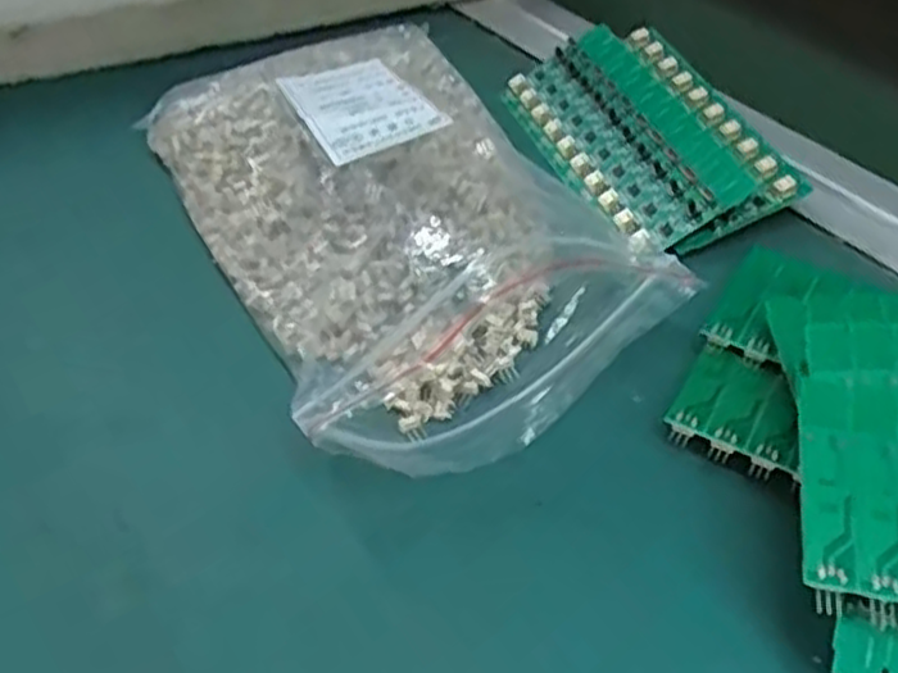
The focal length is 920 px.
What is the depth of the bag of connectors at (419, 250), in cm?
38.3
